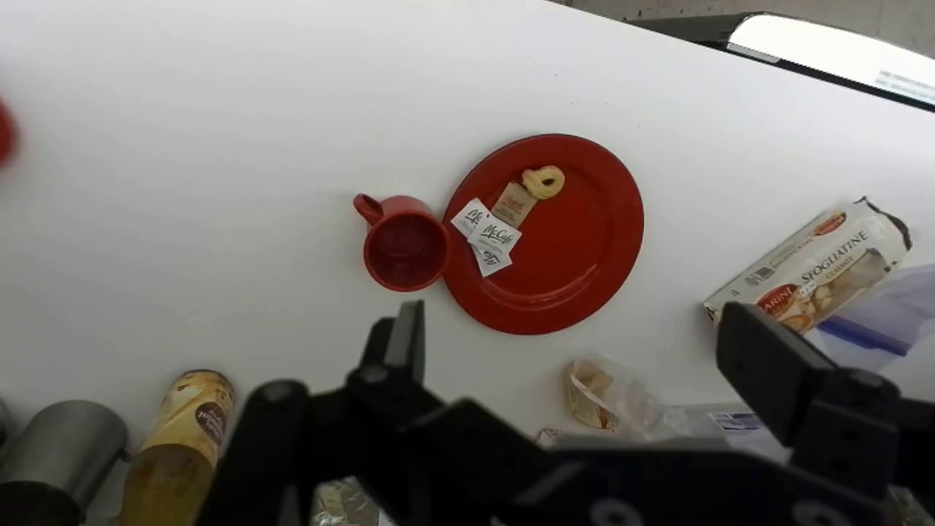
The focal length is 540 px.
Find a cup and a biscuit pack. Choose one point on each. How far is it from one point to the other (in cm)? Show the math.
Cup: pixel (405, 251), depth ≈ 60.5 cm
Biscuit pack: pixel (810, 267), depth ≈ 66.7 cm
Gap across the image ≈ 49.6 cm
Depth gap = 66.7 - 60.5 = 6.2 cm
Distance = sqrt(gap across the image^2 + depth gap^2) = sqrt(49.6^2 + 6.2^2) = 50.0 cm
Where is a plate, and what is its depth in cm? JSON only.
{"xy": [585, 248], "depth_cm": 67.0}
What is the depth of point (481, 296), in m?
0.66
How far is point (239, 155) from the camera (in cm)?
56.0
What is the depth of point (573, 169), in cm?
62.6
